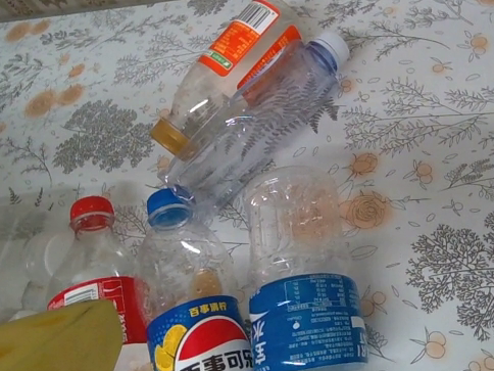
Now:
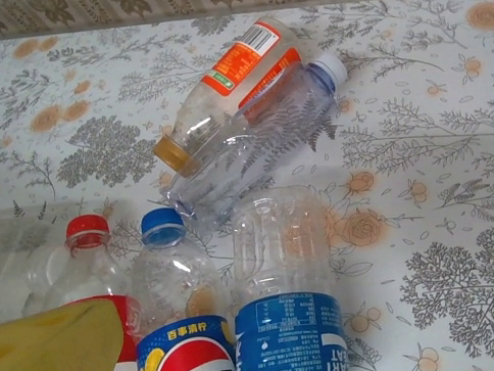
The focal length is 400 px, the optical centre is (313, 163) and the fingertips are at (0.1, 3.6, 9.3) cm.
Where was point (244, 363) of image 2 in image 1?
[269, 343]
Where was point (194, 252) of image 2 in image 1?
[202, 233]
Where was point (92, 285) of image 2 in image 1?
[95, 270]
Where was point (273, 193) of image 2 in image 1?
[285, 173]
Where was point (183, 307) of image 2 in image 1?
[194, 288]
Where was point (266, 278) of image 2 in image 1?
[278, 260]
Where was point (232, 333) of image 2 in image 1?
[246, 314]
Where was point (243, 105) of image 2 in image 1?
[242, 86]
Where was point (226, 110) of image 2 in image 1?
[224, 91]
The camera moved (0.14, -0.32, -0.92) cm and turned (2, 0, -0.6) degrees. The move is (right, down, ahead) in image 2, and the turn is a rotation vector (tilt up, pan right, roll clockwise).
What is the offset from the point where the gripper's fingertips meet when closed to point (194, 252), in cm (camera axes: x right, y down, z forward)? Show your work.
Same point in image 1: (202, 233)
Lens distortion: small
Without the rotation = (202, 233) rotated by (-2, 0, 0.6) degrees = (200, 246)
Shift in x = 200 - 194 = 6 px, too small to triangulate
Estimated depth ≈ 31.0 cm
Right of the camera = (x - centre x) · depth / focal length = (194 - 313) · 31.0 / 400 = -9.2 cm
Down from the camera = (y - centre y) · depth / focal length = (252 - 163) · 31.0 / 400 = 6.9 cm
From the fingertips = (right, down, depth) - fingertips = (-9.2, 6.9, 31.0) - (0.1, 3.6, 9.3) = (-9.3, 3.3, 21.7) cm
Would closing now pinch that exact spot? no
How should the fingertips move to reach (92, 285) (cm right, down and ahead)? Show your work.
Same point in image 1: (95, 270)
Lens distortion: small
Without the rotation = (95, 270) rotated by (-2, 0, 0.6) degrees = (92, 283)
Shift in y = 283 - 285 = -2 px, too small to triangulate
Estimated depth ≈ 29.7 cm
Right of the camera ≈ -16.6 cm
Down from the camera ≈ 9.2 cm
From the fingertips = (right, down, depth) - fingertips = (-16.6, 9.2, 29.7) - (0.1, 3.6, 9.3) = (-16.7, 5.6, 20.4) cm
Would closing now pinch that exact spot? no
